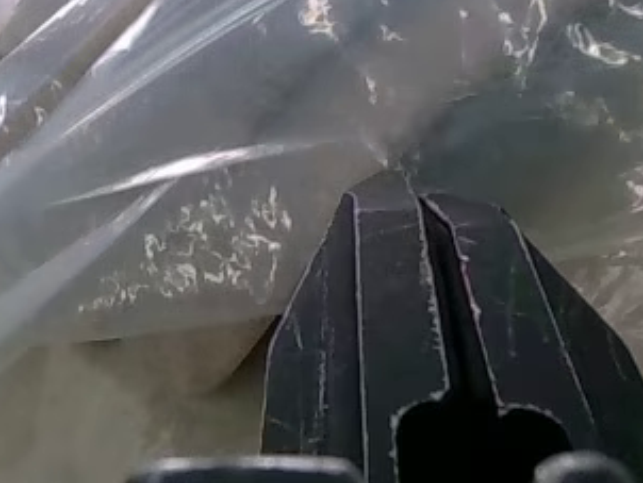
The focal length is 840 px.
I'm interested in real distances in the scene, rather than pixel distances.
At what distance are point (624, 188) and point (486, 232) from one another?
0.040 metres

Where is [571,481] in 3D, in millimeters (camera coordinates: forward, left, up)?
(60, -18, -17)

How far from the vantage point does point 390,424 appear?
63 mm

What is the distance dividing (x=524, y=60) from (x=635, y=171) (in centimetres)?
2.1

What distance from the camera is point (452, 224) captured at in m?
0.083

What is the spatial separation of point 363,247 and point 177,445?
10.1 centimetres

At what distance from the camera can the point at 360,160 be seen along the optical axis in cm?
11.7

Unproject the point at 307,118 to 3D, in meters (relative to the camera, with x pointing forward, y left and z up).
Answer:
(0.119, 0.002, 0.018)

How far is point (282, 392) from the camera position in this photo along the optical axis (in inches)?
2.77

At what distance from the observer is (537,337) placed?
6.9 centimetres

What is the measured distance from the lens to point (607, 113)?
0.112 metres

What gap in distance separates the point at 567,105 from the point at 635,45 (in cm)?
1.2

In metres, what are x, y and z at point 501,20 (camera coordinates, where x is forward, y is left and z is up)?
(0.112, -0.025, 0.030)

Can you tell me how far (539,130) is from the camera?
0.113 m

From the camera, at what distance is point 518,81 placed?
112 millimetres

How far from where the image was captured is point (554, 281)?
7.5cm
